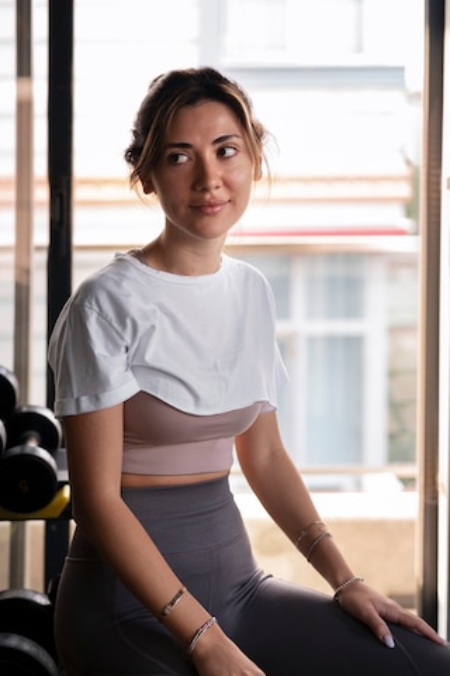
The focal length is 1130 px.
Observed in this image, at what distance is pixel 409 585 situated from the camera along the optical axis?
9.14 ft

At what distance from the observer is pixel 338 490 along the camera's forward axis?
9.37ft

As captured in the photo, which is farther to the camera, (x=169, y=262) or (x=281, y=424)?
(x=281, y=424)

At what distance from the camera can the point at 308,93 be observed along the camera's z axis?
2.57 m

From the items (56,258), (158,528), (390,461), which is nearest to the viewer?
(158,528)

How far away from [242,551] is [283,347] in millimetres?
1274

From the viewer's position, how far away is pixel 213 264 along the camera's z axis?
5.09 feet

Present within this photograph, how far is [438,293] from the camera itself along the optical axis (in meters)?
2.41

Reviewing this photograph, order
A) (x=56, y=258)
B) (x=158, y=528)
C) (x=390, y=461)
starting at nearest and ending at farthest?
(x=158, y=528) → (x=56, y=258) → (x=390, y=461)

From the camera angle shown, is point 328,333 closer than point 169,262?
No

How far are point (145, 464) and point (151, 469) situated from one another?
1 centimetres

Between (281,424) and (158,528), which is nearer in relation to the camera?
(158,528)

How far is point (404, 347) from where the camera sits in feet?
9.05

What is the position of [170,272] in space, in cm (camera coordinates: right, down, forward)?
(-7, -9, 152)

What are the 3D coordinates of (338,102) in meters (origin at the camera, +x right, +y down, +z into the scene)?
(0.26, -0.54, 2.58)

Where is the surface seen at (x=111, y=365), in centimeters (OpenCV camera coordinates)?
(-14, 3, 140)

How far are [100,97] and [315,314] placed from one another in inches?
28.7

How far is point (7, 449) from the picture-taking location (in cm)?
200

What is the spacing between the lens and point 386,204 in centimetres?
264

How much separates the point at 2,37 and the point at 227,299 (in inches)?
45.7

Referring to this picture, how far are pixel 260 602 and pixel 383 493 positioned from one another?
1429 millimetres

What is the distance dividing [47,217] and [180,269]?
100cm

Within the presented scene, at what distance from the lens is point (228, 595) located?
1468 mm
